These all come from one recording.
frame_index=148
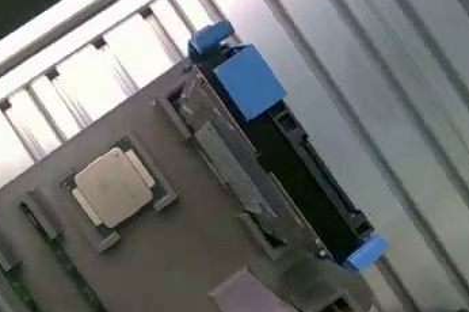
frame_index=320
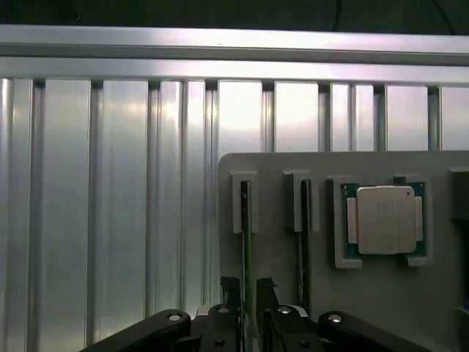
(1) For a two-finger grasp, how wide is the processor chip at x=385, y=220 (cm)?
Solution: ~3.8 centimetres
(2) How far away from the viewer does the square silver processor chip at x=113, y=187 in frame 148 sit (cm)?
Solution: ~35.3 centimetres
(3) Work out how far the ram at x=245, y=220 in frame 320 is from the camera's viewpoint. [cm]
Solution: ~17.1 centimetres
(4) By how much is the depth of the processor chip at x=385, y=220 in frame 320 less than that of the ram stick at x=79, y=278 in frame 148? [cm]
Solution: 18.1 centimetres
